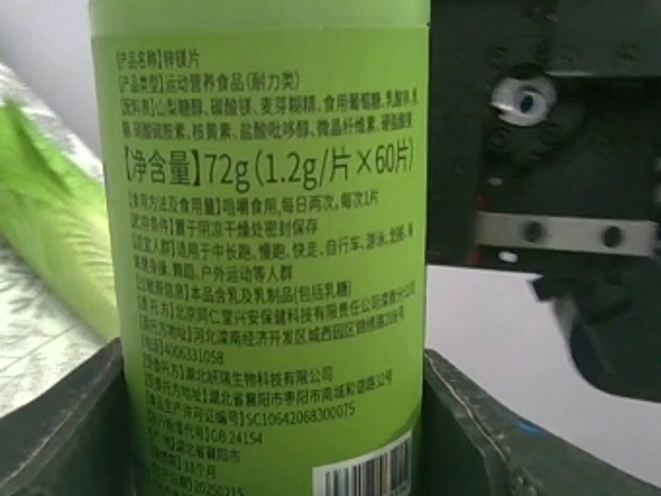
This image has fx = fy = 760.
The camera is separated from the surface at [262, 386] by 10.2 centimeters.
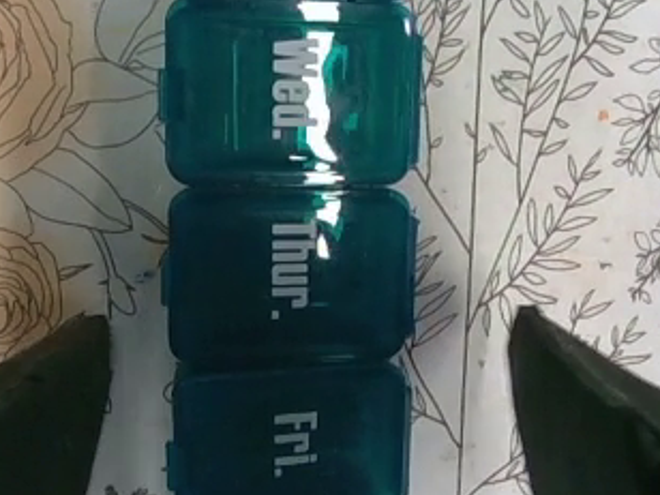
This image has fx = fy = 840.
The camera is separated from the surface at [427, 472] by 17.1 centimeters.
